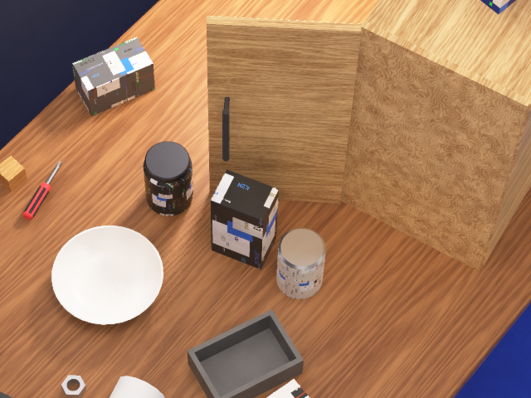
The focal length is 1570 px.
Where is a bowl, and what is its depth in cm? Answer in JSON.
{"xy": [107, 274], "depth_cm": 252.0}
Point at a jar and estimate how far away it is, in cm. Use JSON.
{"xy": [168, 178], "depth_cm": 247.9}
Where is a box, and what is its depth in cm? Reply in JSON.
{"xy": [114, 76], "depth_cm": 262.3}
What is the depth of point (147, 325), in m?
2.481
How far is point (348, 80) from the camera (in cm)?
228.8
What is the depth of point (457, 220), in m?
2.452
